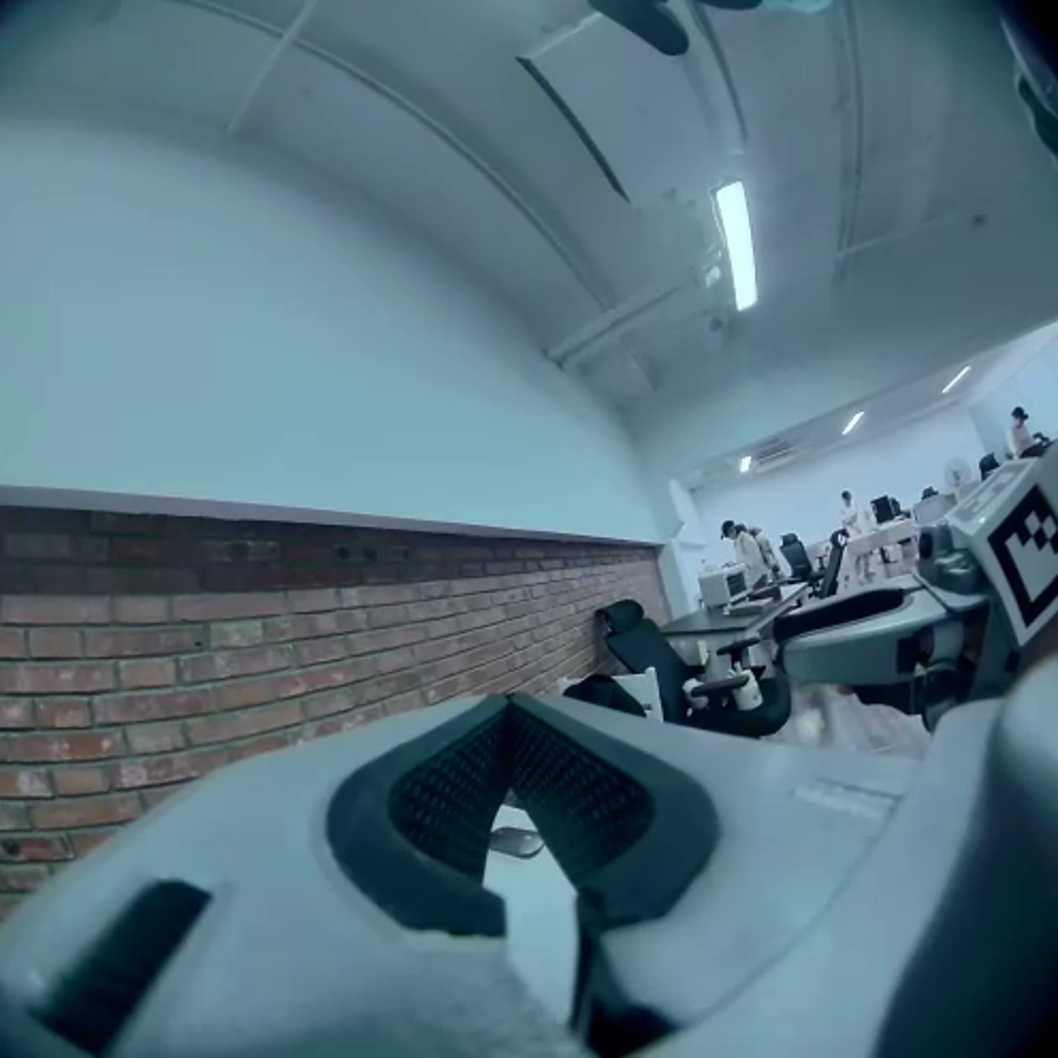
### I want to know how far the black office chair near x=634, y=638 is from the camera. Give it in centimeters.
about 157.1 cm

